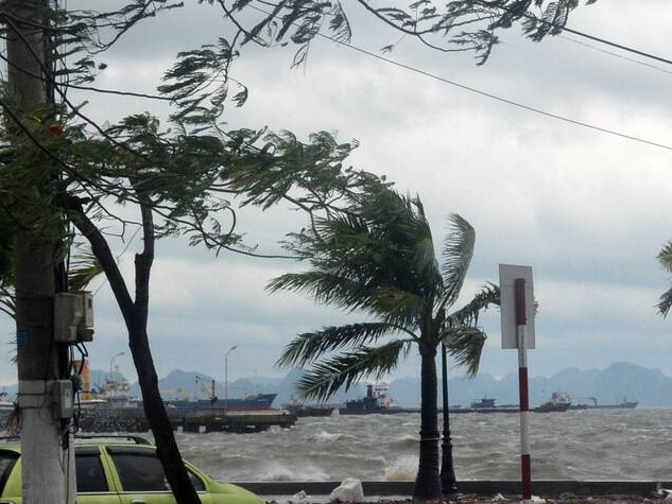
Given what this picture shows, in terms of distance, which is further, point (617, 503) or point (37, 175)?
point (617, 503)

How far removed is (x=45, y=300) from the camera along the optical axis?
35.6ft

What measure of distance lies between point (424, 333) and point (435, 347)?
0.37 metres

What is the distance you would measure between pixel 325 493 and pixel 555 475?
44.2 ft

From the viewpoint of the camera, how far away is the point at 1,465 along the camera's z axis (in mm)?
14648

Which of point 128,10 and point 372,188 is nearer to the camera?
point 128,10

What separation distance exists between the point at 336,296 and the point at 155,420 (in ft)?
47.2

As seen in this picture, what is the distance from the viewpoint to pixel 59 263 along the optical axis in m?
10.9

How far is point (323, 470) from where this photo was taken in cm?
4502

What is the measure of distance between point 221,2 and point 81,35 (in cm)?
110

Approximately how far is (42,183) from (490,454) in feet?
148

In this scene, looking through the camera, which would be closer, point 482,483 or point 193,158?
point 193,158

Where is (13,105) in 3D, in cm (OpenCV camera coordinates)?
(-210, -95, 931)

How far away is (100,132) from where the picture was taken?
8643 mm

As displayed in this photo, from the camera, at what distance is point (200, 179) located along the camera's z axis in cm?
847

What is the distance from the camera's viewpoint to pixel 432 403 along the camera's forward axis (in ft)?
83.7

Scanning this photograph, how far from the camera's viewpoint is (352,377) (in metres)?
25.8

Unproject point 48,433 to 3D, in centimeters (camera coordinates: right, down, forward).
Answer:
(-217, 138, 1069)

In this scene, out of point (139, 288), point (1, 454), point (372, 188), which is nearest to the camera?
point (372, 188)

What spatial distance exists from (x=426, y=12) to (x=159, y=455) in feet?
17.4

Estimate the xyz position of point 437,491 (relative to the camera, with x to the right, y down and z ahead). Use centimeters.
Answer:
(192, 452, 2617)

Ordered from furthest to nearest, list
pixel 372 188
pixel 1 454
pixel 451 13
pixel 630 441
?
1. pixel 630 441
2. pixel 1 454
3. pixel 372 188
4. pixel 451 13

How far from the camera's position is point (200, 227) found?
29.3ft
